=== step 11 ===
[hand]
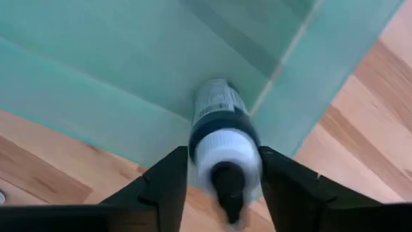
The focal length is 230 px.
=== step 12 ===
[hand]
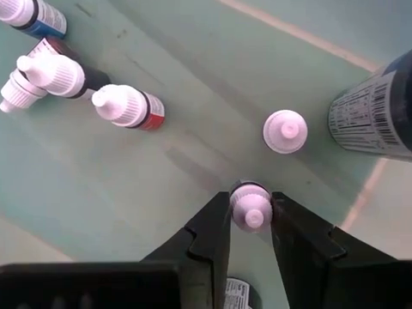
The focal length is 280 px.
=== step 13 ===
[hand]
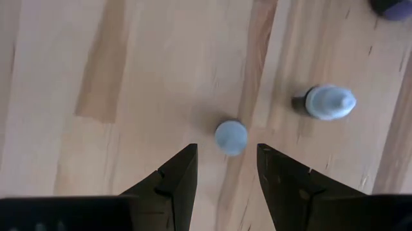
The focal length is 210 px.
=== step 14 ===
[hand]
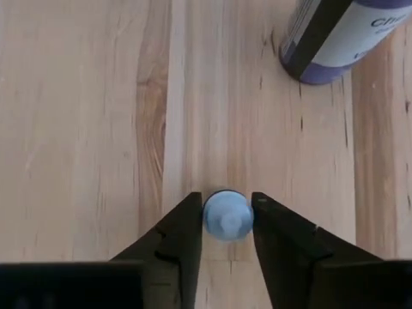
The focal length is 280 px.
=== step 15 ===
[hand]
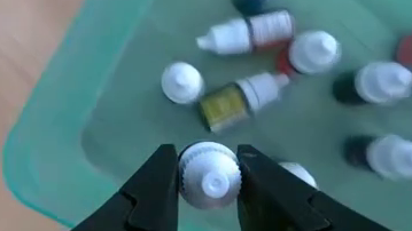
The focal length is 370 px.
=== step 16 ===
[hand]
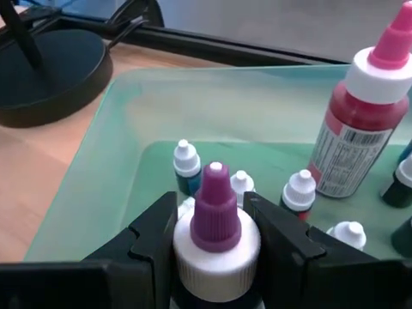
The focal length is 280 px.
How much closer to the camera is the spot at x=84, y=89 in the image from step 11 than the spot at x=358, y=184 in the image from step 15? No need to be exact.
3 centimeters
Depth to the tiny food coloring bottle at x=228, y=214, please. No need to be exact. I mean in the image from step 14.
9 centimeters
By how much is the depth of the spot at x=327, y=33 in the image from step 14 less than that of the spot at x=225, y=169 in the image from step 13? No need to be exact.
5 centimeters
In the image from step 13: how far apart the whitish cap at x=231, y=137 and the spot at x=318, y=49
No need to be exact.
9 centimeters
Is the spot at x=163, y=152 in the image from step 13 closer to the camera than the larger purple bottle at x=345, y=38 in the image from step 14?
No
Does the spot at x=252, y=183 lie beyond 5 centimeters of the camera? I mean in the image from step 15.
Yes
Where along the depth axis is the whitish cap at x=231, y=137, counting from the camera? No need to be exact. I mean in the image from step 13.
10 centimeters
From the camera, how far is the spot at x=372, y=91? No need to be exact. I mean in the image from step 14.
13 centimeters
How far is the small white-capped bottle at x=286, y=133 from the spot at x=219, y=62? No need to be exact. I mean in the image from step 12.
7 centimeters
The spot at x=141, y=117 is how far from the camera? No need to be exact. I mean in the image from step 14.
13 centimeters
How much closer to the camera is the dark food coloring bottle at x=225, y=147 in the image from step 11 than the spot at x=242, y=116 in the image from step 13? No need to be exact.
5 centimeters
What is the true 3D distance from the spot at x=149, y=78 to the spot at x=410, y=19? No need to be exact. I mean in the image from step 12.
14 centimeters
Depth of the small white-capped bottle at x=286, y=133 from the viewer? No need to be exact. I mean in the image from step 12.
10 centimeters
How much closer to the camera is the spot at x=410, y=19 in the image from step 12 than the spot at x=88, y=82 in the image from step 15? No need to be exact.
7 centimeters
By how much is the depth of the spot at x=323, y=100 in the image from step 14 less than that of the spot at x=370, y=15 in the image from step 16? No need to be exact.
181 centimeters
